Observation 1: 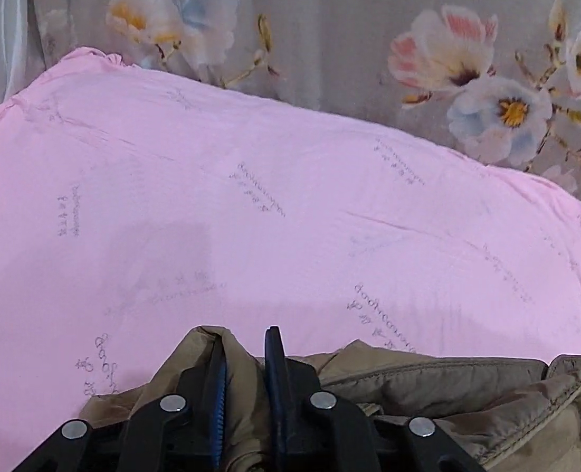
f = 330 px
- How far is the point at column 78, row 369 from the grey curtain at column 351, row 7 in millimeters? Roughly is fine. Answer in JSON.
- {"result_mm": 570}
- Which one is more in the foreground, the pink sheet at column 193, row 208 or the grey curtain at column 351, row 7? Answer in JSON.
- {"result": "pink sheet"}
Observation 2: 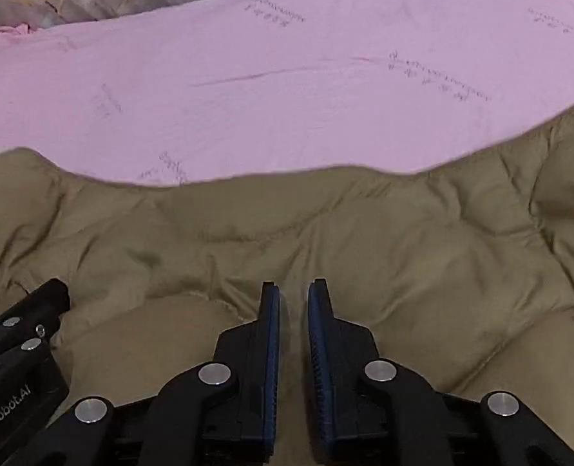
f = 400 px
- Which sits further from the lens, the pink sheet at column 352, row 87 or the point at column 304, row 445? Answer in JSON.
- {"result": "pink sheet at column 352, row 87"}
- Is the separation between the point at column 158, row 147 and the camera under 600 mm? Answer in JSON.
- {"result": true}
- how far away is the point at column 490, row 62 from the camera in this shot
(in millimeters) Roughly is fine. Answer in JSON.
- {"result_mm": 298}
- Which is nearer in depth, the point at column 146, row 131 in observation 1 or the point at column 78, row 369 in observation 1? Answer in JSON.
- {"result": "point at column 78, row 369 in observation 1"}
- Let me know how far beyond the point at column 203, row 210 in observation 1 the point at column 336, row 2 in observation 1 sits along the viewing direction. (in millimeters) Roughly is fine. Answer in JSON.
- {"result_mm": 77}
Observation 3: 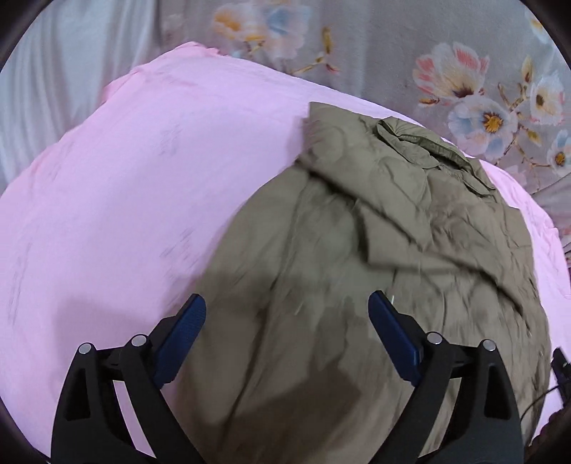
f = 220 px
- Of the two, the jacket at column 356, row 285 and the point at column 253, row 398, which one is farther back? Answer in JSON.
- {"result": "jacket at column 356, row 285"}
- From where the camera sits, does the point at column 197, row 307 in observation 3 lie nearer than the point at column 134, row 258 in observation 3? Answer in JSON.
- {"result": true}
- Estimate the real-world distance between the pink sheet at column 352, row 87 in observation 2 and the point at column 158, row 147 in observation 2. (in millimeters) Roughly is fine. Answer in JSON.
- {"result_mm": 172}
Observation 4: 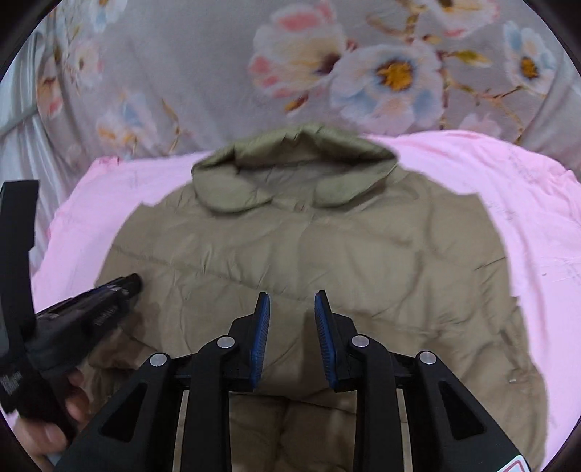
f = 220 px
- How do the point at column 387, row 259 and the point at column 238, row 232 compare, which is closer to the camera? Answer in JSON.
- {"result": "point at column 387, row 259"}
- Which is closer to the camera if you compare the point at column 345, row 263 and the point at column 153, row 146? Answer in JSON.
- {"result": "point at column 345, row 263"}
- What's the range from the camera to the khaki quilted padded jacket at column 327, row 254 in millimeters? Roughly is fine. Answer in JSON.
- {"result_mm": 183}
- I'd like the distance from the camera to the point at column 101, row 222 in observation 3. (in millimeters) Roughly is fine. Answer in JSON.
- {"result_mm": 133}
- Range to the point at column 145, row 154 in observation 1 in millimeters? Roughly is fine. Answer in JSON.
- {"result_mm": 374}
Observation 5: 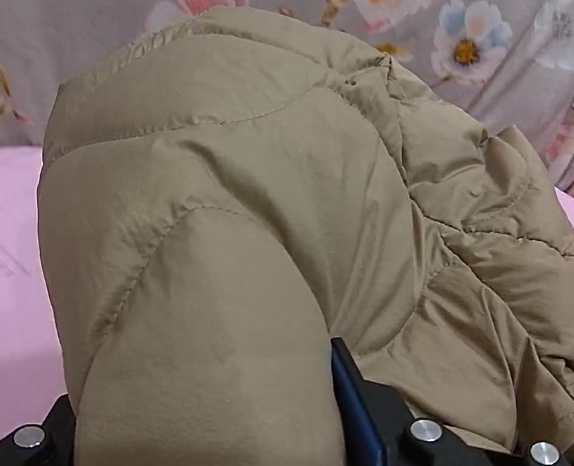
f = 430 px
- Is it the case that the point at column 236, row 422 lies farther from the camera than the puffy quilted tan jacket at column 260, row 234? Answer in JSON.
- {"result": false}
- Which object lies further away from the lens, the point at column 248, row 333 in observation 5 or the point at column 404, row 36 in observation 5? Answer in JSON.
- {"result": "point at column 404, row 36 in observation 5"}
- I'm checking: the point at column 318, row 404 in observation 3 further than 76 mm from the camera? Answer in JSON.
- {"result": true}
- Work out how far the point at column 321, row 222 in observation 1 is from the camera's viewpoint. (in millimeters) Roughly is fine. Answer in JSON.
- {"result_mm": 363}
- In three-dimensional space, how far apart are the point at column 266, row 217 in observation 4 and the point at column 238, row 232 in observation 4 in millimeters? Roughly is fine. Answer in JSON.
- {"result_mm": 35}
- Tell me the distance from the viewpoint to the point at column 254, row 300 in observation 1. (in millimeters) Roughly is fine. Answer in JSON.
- {"result_mm": 263}
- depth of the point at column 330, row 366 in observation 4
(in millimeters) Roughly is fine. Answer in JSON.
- {"result_mm": 69}
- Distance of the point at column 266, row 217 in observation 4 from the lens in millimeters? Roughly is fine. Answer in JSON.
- {"result_mm": 240}
